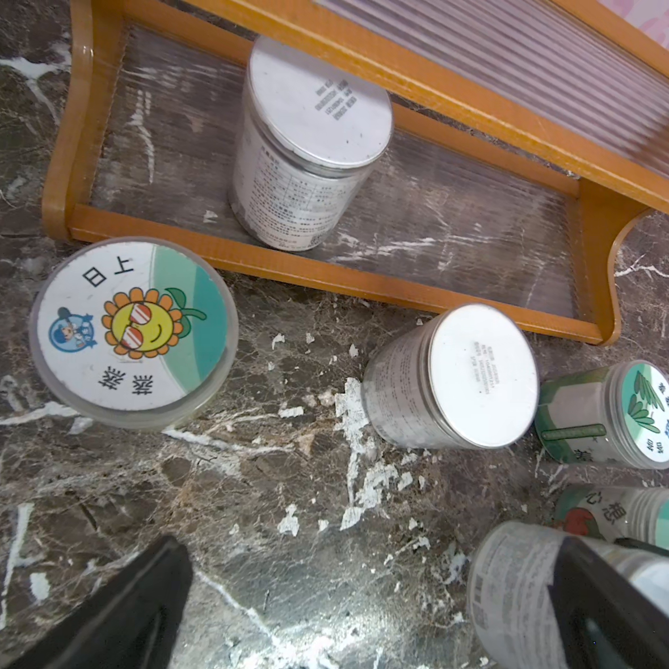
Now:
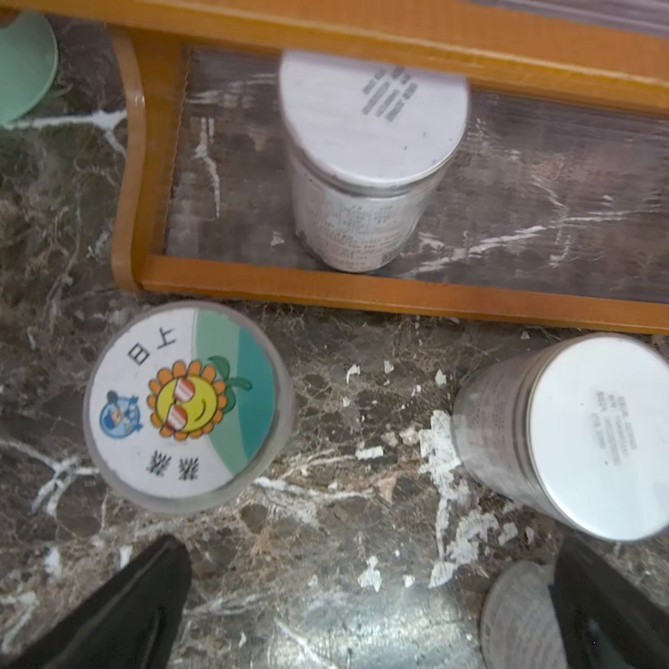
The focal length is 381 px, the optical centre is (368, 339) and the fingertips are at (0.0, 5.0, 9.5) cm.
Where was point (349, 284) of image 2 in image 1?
[280, 259]
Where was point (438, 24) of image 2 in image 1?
[384, 54]
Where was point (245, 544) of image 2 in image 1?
[165, 497]
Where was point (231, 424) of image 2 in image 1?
[186, 348]
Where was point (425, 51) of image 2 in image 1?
[375, 70]
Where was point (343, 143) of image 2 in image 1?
[300, 126]
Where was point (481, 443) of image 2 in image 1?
[387, 400]
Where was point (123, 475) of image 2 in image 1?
[73, 387]
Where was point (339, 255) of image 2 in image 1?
[275, 231]
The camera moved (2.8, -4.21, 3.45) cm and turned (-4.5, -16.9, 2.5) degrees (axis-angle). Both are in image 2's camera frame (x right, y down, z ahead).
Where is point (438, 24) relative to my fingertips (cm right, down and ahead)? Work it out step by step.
Same point in image 1: (384, 54)
Lens distortion: small
Without the rotation = (384, 54) rotated by (4.5, 16.9, -2.5) degrees = (492, -17)
Shift in x = 492 - 438 = 54 px
Pixels from centre = 492 - 368 = 124 px
Depth = (focal length * move right - pixels from centre * move ahead) / shift = (381 * 2.8 - 124 * 3.45) / 54 = (1066.8 - 427.8) / 54 = 639 / 54 = 11.8 cm
Right of the camera ~ 2.2 cm
Down from the camera ~ -9.1 cm
From the fingertips = (right, down, depth) - fingertips = (2.2, -9.1, 11.8) - (0.0, 5.0, 9.5) = (2.2, -14.1, 2.3) cm
Would closing now pinch that exact spot? no
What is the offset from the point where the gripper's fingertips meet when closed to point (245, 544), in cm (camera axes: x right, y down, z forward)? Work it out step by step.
Same point in image 1: (165, 497)
Lens distortion: small
Without the rotation = (165, 497) rotated by (4.5, 16.9, -2.5) degrees = (302, 455)
Shift in y = 455 - 544 = -89 px
Pixels from centre = 455 - 339 = 116 px
Depth = (focal length * move down - pixels from centre * move ahead) / shift = (381 * (-4.21) - 116 * 3.45) / (-89) = (-1604.01 - 400.2) / (-89) = -2004.21 / (-89) = 22.5 cm
Right of the camera ~ -7.2 cm
Down from the camera ~ 11.3 cm
From the fingertips = (right, down, depth) - fingertips = (-7.2, 11.3, 22.5) - (0.0, 5.0, 9.5) = (-7.2, 6.3, 13.0) cm
Would closing now pinch that exact spot? no
